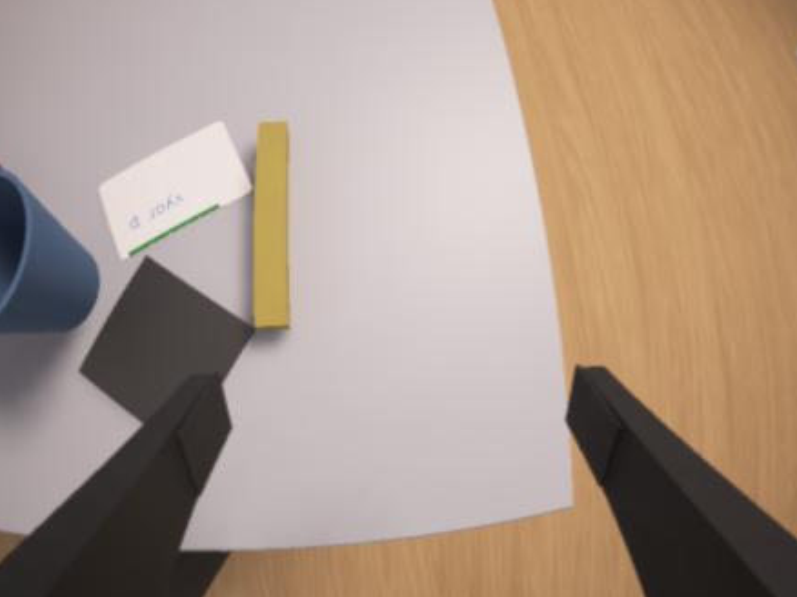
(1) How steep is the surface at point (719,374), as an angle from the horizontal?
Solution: 0 deg
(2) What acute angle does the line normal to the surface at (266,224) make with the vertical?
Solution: 0 deg
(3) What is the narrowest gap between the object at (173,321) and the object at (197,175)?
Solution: 0.2 in
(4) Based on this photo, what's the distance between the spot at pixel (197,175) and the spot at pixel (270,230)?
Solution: 2.5 in
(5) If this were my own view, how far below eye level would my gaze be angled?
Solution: 77 deg
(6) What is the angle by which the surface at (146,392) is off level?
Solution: 0 deg
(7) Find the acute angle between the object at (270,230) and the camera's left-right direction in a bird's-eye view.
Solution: 86 deg
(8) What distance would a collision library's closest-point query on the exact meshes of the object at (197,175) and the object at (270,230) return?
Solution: 0.2 in
